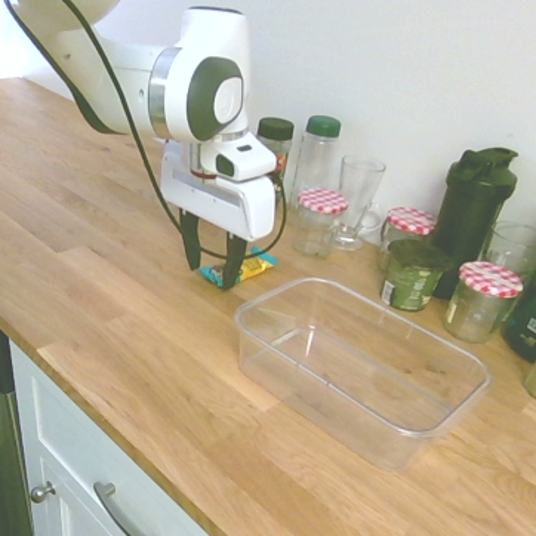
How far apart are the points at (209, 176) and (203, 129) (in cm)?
12.6
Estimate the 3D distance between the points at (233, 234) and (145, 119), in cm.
20.2
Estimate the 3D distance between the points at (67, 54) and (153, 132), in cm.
11.9
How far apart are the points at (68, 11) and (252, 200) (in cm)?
32.4
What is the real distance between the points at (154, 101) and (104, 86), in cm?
6.2
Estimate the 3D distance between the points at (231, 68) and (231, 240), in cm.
22.2
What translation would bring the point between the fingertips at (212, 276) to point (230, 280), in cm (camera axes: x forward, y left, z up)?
-4.7, -2.4, -1.2
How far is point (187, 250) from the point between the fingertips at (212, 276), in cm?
5.4
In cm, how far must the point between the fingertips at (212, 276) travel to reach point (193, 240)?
5.9
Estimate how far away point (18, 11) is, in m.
0.491
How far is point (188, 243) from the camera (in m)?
0.863
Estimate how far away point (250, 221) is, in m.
0.722
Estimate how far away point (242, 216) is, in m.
0.736
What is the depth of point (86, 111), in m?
0.653
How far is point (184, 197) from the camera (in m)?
0.816
